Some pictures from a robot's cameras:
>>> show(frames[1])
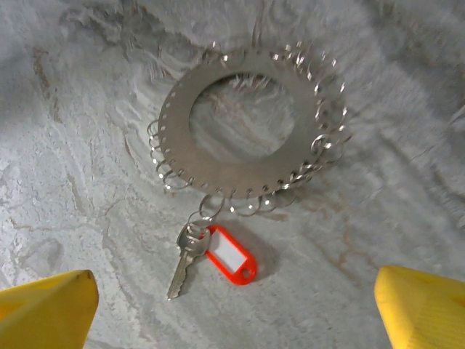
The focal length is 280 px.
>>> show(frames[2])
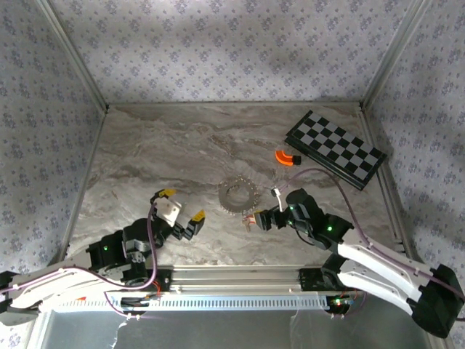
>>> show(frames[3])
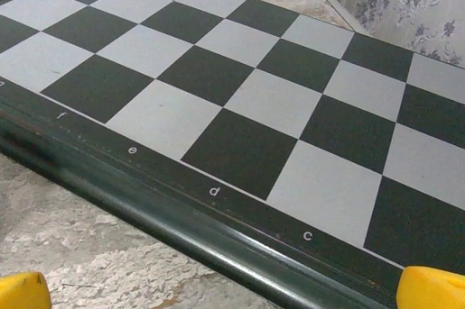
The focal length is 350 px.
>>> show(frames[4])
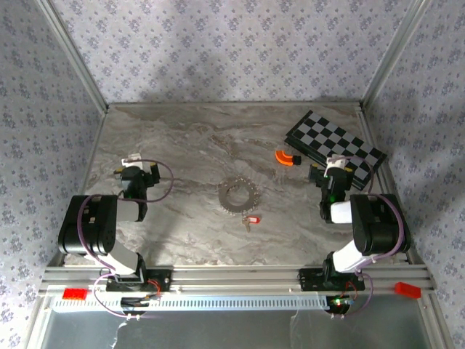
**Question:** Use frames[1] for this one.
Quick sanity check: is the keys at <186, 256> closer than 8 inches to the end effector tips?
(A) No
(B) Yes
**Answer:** B

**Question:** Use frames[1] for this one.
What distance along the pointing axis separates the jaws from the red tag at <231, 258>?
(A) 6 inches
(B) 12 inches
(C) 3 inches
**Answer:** C

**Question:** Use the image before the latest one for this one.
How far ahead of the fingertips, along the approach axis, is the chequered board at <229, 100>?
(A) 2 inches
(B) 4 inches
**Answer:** B

